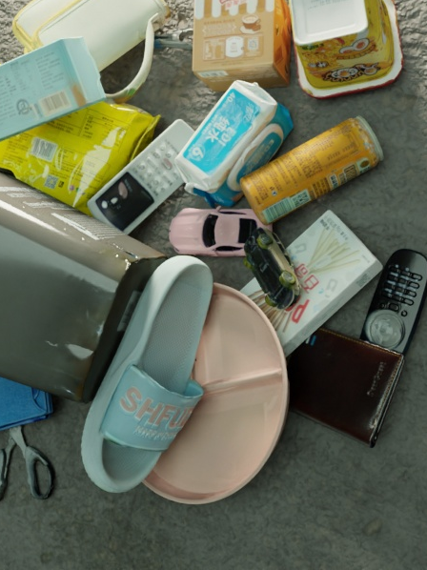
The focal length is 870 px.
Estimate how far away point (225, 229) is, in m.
0.952
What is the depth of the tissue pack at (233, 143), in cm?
95.1
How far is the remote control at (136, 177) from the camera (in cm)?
98.4
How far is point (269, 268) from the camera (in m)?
0.889
